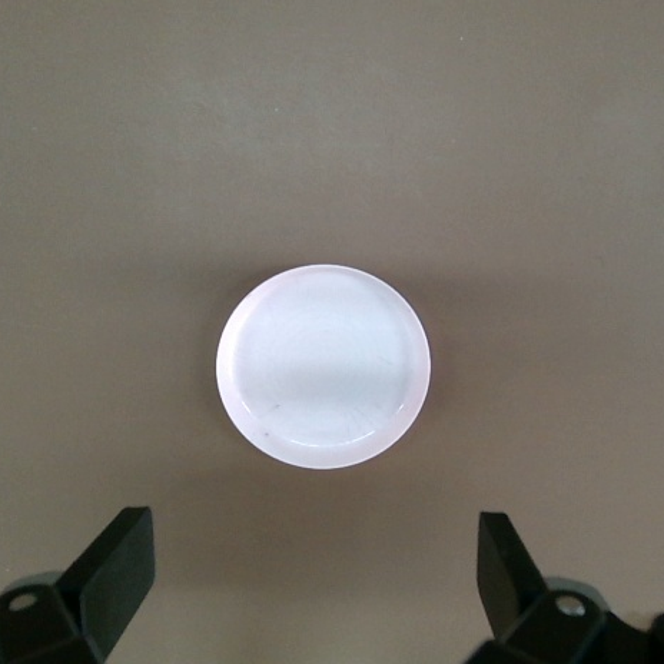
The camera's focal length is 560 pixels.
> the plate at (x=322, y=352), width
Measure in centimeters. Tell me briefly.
For the plate at (x=322, y=352), the width is 18.7 cm.
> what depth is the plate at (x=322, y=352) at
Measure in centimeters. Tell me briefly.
From the lens, the plate at (x=322, y=352) is about 49.4 cm away.
